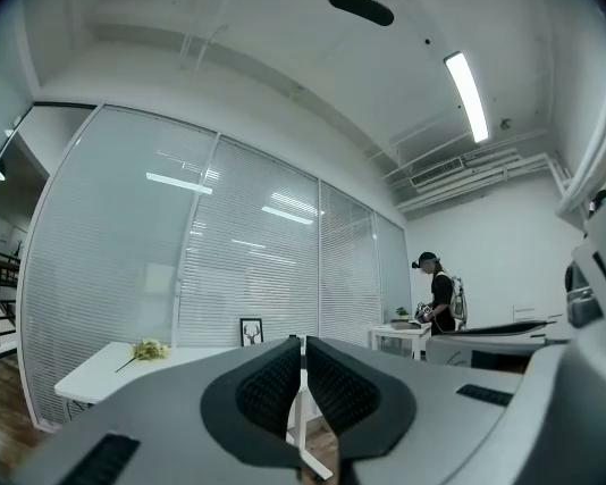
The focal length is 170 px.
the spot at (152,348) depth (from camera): 550 millimetres
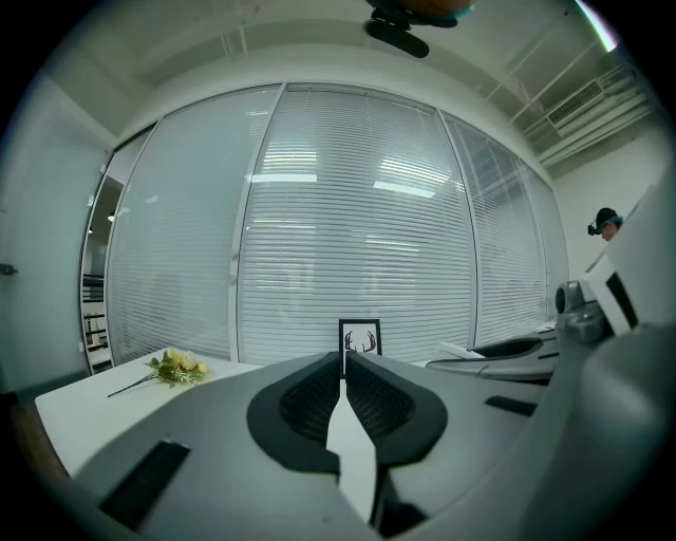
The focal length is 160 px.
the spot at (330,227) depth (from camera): 613 millimetres
